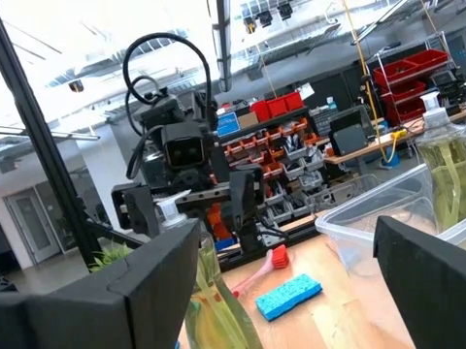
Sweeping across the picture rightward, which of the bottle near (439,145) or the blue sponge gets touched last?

the bottle

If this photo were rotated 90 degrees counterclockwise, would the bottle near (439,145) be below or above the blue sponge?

above

